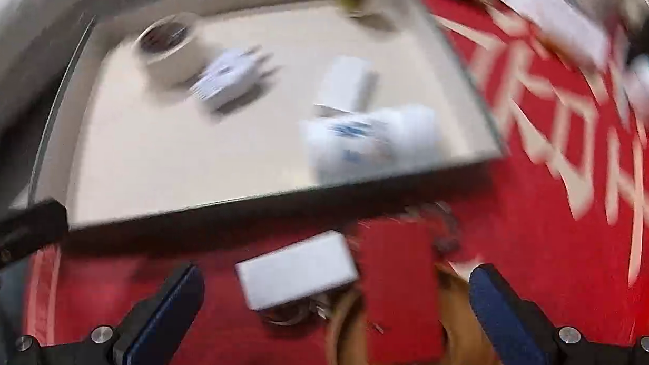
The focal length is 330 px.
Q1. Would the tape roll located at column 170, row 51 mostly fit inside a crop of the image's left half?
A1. yes

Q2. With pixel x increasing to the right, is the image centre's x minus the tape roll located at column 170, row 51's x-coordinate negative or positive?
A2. positive

